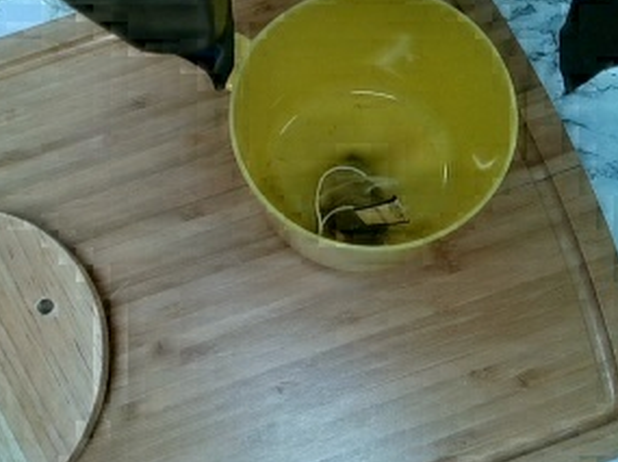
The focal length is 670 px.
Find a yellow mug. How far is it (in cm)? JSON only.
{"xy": [371, 77], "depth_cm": 31.5}
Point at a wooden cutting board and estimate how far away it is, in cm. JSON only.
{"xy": [458, 363], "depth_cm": 30.3}
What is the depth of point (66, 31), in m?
0.362
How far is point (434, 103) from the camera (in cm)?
30.4
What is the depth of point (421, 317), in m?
0.309
